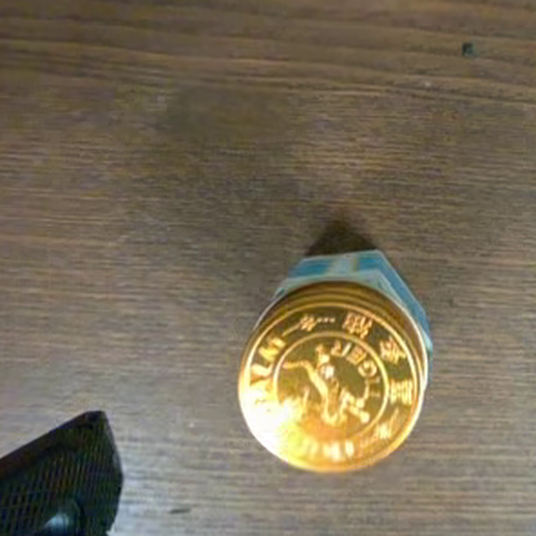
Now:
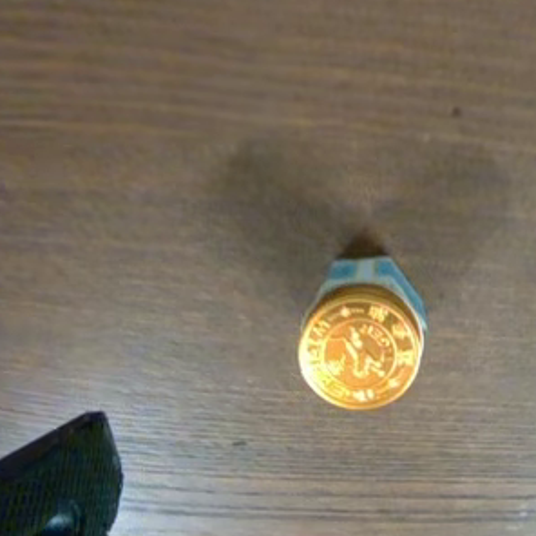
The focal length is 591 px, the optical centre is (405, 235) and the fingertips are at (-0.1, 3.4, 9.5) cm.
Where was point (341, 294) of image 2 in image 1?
[302, 296]
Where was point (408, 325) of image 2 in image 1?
[404, 342]
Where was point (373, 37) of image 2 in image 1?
out of view
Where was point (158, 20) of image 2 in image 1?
out of view
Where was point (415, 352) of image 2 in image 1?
[416, 383]
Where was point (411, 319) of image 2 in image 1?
[410, 333]
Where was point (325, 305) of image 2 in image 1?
[278, 312]
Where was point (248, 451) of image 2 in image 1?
[193, 521]
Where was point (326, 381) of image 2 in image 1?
[282, 429]
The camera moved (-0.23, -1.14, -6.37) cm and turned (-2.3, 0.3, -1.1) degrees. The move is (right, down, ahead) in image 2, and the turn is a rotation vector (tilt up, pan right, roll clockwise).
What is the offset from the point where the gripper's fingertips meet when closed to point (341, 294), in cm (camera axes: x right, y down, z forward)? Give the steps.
Same point in image 1: (302, 296)
Lens distortion: small
Corrected for the turn = (302, 296) rotated by (2.3, -0.3, 1.1) degrees = (298, 270)
Shift in x = 298 - 341 = -43 px
Pixels from centre = 298 - 405 = -107 px
Depth = (focal length * move right - pixels from centre * move ahead) / shift = (591 * (-0.23) - (-107) * (-6.37)) / (-43) = (-135.93 - 681.59) / (-43) = -817.52 / (-43) = 19.0 cm
Right of the camera = (x - centre x) * depth / focal length = (341 - 405) * 19.0 / 591 = -2.1 cm
Down from the camera = (y - centre y) * depth / focal length = (294 - 235) * 19.0 / 591 = 1.9 cm
Offset = (right, down, depth) - fingertips = (-2.1, 1.9, 19.0) - (-0.1, 3.4, 9.5) = (-2.0, -1.5, 9.5) cm
Would the fingertips close on that exact spot? no
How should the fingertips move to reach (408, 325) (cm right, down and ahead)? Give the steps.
Same point in image 1: (404, 342)
Lens distortion: small
Corrected for the turn = (404, 342) rotated by (2.3, -0.3, 1.1) degrees = (399, 318)
Shift in x = 399 - 408 = -9 px, too small to triangulate
Depth ≈ 18.6 cm
Right of the camera = (x - centre x) * depth / focal length = (408 - 405) * 18.6 / 591 = 0.1 cm
Down from the camera = (y - centre y) * depth / focal length = (325 - 235) * 18.6 / 591 = 2.8 cm
Offset = (right, down, depth) - fingertips = (0.1, 2.8, 18.6) - (-0.1, 3.4, 9.5) = (0.2, -0.6, 9.1) cm
Would the fingertips close on that exact spot? no
